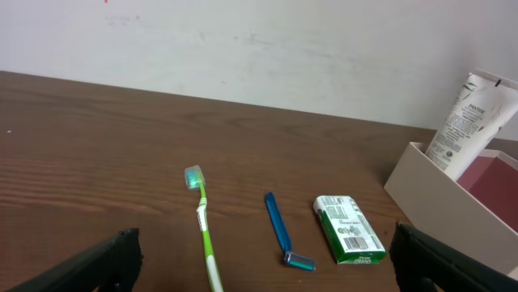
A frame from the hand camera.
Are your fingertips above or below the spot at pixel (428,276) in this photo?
In the photo, the fingertips are above the spot at pixel (428,276).
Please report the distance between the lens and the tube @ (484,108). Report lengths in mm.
Estimated at 304 mm.
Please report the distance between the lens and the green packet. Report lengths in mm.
Estimated at 292 mm.
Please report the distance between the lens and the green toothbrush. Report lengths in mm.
Estimated at 345 mm.
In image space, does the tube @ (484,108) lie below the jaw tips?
No.
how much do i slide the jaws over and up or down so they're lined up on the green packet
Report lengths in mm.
103 mm to the right and 150 mm down should do it.
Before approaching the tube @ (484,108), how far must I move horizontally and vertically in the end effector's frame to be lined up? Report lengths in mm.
To center the tube @ (484,108) on the tool axis, the gripper moves 262 mm to the right and 21 mm down.
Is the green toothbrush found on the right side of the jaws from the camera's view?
No.
